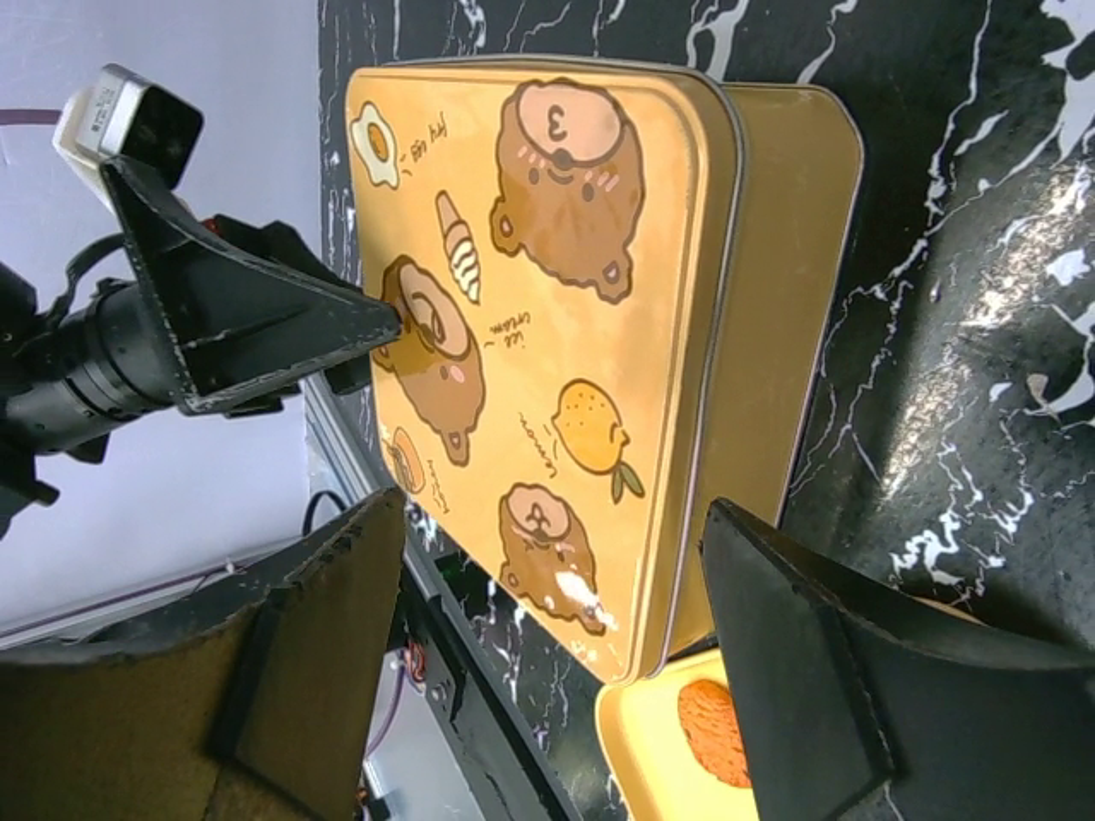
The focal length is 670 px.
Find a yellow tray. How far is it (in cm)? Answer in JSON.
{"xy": [662, 782], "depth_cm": 30.6}
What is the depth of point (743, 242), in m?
0.157
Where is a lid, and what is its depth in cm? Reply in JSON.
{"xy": [541, 200], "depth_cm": 18.5}
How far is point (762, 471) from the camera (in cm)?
20.3
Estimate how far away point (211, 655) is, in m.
0.068
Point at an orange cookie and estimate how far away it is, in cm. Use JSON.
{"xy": [705, 705], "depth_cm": 26.0}
